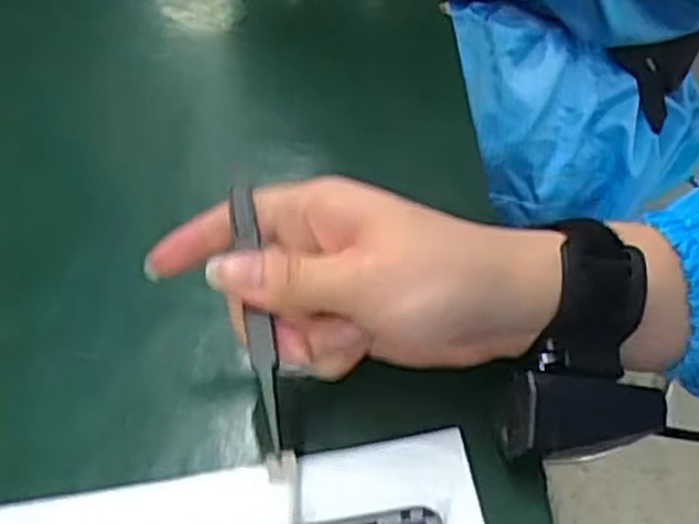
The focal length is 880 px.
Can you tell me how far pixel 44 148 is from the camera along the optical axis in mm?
510

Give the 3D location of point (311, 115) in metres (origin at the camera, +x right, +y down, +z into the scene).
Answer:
(-0.029, -0.117, 0.712)

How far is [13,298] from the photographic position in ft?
1.40

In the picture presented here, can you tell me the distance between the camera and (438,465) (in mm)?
341

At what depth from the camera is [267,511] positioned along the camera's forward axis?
0.33 meters

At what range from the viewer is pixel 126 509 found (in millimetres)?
340

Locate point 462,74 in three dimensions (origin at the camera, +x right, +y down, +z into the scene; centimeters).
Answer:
(9.8, -16.1, 75.0)

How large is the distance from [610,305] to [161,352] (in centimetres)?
19.2

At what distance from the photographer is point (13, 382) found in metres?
0.39

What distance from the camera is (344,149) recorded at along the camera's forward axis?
0.73 metres

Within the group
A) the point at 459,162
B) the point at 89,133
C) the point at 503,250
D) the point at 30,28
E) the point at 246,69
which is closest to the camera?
the point at 503,250

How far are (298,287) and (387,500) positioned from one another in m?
0.09

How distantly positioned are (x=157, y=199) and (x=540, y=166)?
397mm

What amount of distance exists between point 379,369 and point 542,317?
0.07 metres

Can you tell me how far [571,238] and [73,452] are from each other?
0.21 m

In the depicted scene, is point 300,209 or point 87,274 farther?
point 87,274

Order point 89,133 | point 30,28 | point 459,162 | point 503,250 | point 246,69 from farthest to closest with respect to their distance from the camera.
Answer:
1. point 459,162
2. point 246,69
3. point 30,28
4. point 89,133
5. point 503,250

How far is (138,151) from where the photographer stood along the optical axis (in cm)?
50.8

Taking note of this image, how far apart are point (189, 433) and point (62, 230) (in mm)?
153

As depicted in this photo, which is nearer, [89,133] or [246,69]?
[89,133]

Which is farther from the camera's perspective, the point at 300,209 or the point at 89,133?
the point at 89,133

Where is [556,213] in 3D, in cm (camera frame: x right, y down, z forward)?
(18.7, -4.4, 78.0)

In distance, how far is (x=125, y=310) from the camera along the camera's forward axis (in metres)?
0.41
